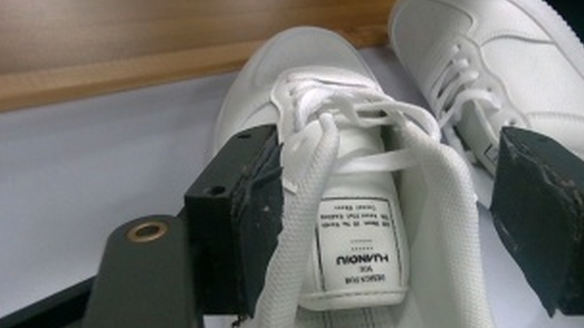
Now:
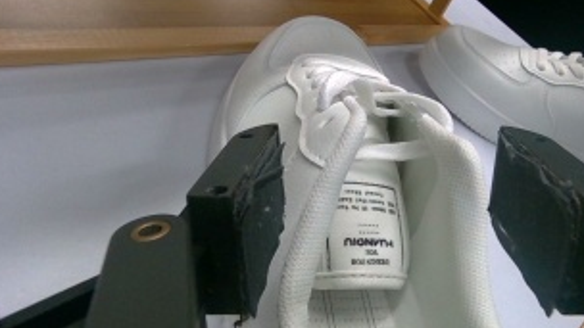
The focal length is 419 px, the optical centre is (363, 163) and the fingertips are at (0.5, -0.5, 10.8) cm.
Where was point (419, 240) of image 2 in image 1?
[417, 251]
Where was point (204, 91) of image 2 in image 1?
[199, 114]
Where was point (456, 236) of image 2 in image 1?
[447, 249]
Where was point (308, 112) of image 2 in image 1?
[286, 133]
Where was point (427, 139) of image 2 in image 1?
[413, 148]
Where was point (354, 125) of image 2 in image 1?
[323, 147]
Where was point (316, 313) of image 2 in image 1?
out of view
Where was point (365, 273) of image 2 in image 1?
[360, 291]
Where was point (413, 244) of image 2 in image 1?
[412, 255]
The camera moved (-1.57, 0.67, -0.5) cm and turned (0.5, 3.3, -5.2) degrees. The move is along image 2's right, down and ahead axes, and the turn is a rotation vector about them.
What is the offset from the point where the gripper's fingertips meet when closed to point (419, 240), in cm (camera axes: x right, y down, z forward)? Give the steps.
Match in image 1: (417, 251)
Lens distortion: small
With the camera's turn undone = (417, 251) rotated by (-0.5, -3.3, 5.2) degrees = (384, 258)
Shift in x = 384 - 419 = -35 px
Pixels from centre = 384 - 363 = 21 px
Depth = (focal length * move right - pixels from centre * move ahead) / shift = (419 * (-1.57) - 21 * (-0.5)) / (-35) = (-657.83 - (-10.5)) / (-35) = -647.33 / (-35) = 18.5 cm
Right of the camera = (x - centre x) * depth / focal length = (419 - 363) * 18.5 / 419 = 2.5 cm
Down from the camera = (y - centre y) * depth / focal length = (240 - 163) * 18.5 / 419 = 3.4 cm
Offset = (right, down, depth) - fingertips = (2.5, 3.4, 18.5) - (0.5, -0.5, 10.8) = (2.0, 3.9, 7.7) cm
Between the fingers? no
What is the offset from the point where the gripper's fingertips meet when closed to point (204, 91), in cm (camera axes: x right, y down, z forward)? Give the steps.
Match in image 1: (199, 114)
Lens distortion: small
With the camera's turn undone = (199, 114) rotated by (-0.5, -3.3, 5.2) degrees = (176, 100)
Shift in x = 176 - 204 = -28 px
Pixels from centre = 176 - 363 = -187 px
Depth = (focal length * move right - pixels from centre * move ahead) / shift = (419 * (-1.57) - (-187) * (-0.5)) / (-28) = (-657.83 - 93.5) / (-28) = -751.33 / (-28) = 26.8 cm
Right of the camera = (x - centre x) * depth / focal length = (204 - 363) * 26.8 / 419 = -10.2 cm
Down from the camera = (y - centre y) * depth / focal length = (91 - 163) * 26.8 / 419 = -4.6 cm
Offset = (right, down, depth) - fingertips = (-10.2, -4.6, 26.8) - (0.5, -0.5, 10.8) = (-10.7, -4.1, 16.0) cm
Between the fingers? no
